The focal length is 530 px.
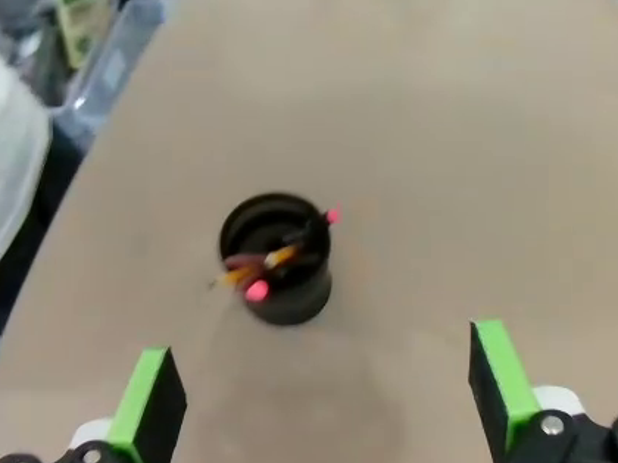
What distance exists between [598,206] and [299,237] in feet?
1.04

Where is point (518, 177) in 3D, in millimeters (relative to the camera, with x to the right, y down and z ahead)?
(214, -54, 516)

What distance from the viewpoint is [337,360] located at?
45.5 cm

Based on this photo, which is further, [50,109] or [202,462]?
[50,109]

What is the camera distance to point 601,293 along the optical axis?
0.46 m

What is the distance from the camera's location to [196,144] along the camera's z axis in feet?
1.79

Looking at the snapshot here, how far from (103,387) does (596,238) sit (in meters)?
0.49

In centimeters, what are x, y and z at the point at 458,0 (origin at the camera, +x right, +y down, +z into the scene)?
(19.0, -29.2, 61.7)

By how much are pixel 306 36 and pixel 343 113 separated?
122 millimetres

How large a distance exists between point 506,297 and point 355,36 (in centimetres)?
34.3

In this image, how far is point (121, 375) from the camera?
454 mm

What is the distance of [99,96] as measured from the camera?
1.63 metres

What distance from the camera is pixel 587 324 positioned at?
45.3 centimetres

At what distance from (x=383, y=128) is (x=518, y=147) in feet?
0.48

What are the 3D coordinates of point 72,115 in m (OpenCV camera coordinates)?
(-0.733, -0.351, 1.520)

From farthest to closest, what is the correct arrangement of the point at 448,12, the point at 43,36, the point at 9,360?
the point at 43,36 > the point at 448,12 > the point at 9,360

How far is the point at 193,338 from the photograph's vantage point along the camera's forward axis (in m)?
0.47

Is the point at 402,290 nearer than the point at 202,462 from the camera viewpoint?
No

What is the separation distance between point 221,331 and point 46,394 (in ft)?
0.60

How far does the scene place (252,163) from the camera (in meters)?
0.53

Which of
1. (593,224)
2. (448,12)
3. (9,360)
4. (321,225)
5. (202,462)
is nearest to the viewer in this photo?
(321,225)

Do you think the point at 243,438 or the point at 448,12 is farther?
the point at 448,12

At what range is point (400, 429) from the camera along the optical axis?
42.9 centimetres
